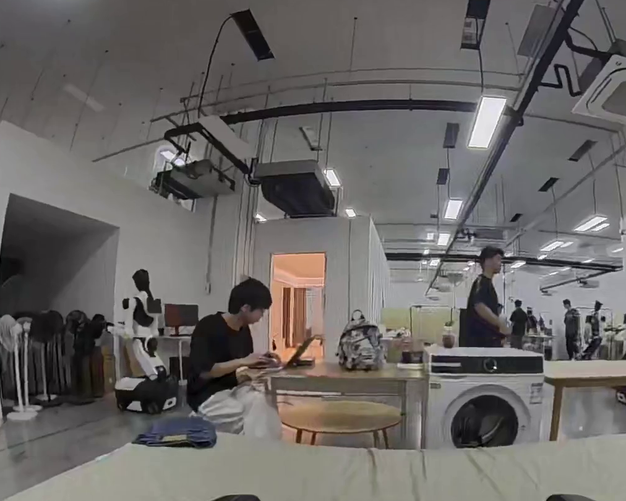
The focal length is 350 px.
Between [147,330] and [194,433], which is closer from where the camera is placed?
[194,433]

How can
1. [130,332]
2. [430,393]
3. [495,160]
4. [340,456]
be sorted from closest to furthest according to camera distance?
[340,456] < [430,393] < [130,332] < [495,160]

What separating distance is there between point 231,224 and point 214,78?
280.9 cm

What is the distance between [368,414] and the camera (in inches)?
72.51

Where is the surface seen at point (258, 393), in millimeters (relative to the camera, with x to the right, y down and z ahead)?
(-310, 736, 1761)

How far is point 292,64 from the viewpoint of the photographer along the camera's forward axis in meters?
5.780

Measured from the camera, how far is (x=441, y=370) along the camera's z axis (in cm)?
150.6

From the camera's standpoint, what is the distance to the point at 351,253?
6.934 m

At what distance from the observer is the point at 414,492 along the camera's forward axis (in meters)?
0.676

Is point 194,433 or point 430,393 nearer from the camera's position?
point 194,433

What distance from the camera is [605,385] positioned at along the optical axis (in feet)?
4.137

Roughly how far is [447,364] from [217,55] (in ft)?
20.248

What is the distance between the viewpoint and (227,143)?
16.060 ft

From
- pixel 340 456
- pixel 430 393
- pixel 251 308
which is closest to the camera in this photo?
pixel 340 456

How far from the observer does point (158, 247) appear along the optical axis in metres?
5.836

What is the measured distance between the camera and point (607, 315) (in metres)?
5.367

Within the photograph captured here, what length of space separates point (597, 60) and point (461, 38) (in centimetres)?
271.5

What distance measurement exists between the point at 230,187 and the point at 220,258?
135.6 centimetres

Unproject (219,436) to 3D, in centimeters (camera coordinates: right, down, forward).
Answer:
(-36.4, 63.6, 112.5)

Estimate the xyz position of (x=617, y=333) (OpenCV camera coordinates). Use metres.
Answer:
(5.450, 1.229, 4.596)

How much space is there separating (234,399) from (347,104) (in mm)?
3953

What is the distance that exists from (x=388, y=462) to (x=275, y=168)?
5.482 m

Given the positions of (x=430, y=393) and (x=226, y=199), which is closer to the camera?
(x=430, y=393)
